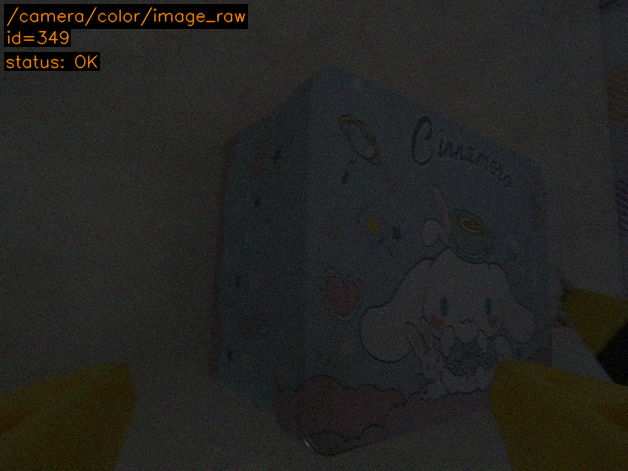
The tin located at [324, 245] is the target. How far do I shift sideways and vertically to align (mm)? right 4 and up 16
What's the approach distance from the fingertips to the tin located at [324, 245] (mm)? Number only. 42
